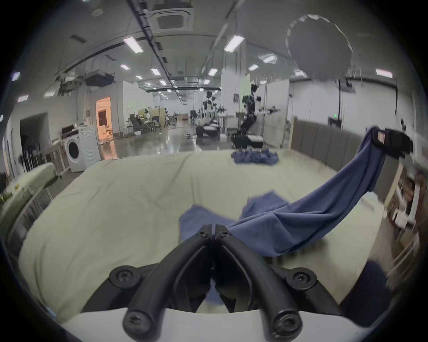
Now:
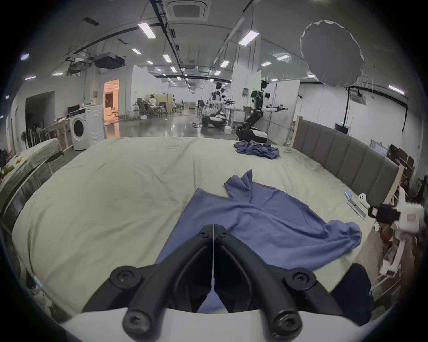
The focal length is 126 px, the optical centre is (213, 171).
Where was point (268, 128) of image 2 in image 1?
[263, 131]
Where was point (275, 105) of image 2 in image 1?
[267, 107]
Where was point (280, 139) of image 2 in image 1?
[277, 140]
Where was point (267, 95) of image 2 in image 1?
[259, 98]
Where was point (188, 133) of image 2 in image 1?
[183, 146]
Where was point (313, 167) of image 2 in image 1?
[314, 167]
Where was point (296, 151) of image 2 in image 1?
[295, 152]
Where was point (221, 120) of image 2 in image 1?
[215, 129]
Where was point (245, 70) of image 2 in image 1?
[234, 76]
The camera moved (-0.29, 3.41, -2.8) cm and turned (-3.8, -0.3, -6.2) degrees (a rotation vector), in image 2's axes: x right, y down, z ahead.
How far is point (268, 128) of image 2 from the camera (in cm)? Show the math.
Same point in image 1: (263, 131)
Lens distortion: too large to triangulate
Depth: about 348.4 cm
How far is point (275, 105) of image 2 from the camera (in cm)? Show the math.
Same point in image 1: (267, 107)
Lens distortion: too large to triangulate
Depth: about 297.8 cm
